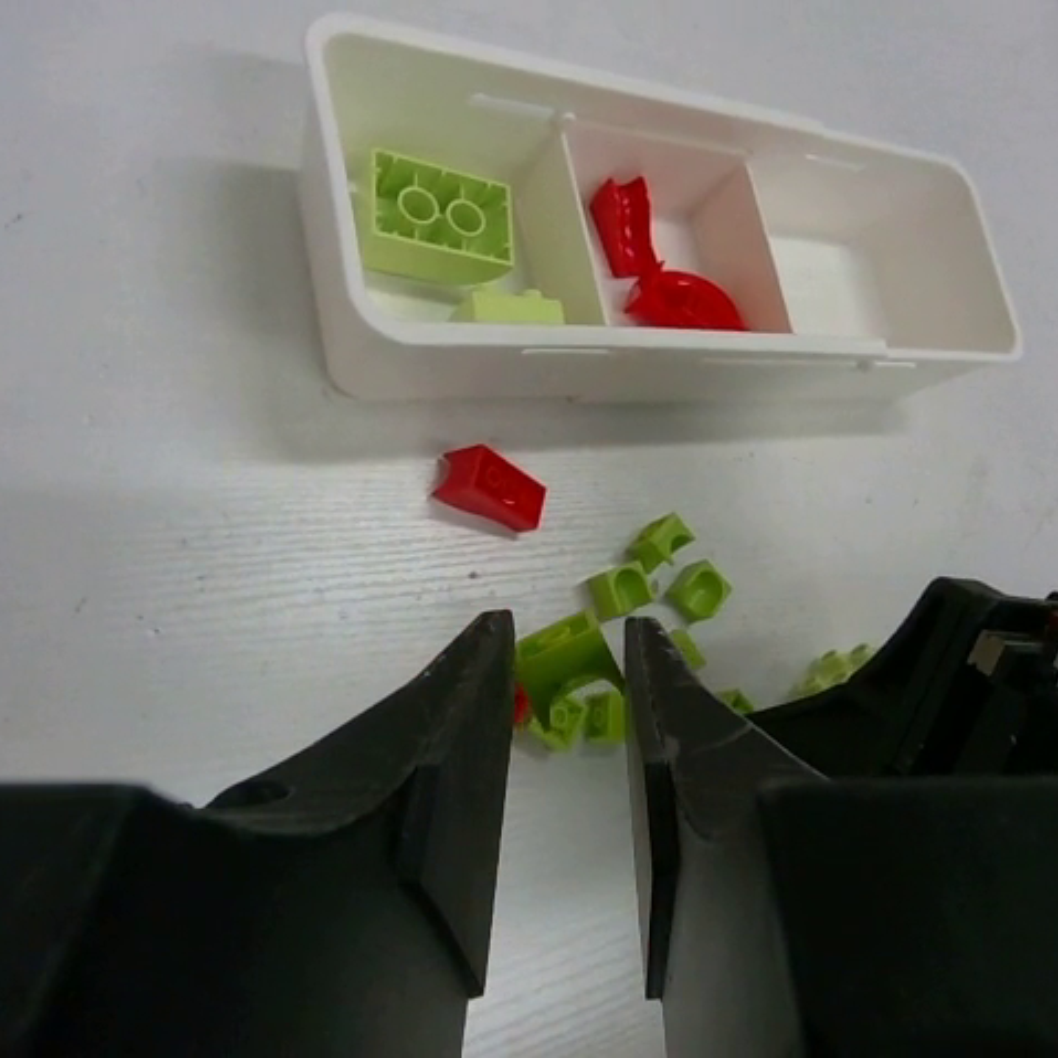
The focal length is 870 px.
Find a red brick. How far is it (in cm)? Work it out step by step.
Pixel: (491, 487)
Edges: (480, 518), (503, 456)
Size in pixels = √((503 - 480)² + (518 - 456)²) = 66 px
Physical size ≈ 2.2 cm
Depth = focal length × physical size / size in pixels = 870 × 2.2 / 66 = 29.0 cm
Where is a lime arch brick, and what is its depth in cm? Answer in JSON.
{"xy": [564, 652], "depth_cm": 25.8}
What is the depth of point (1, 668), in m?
0.209
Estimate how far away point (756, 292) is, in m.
0.341
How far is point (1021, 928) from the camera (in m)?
0.030
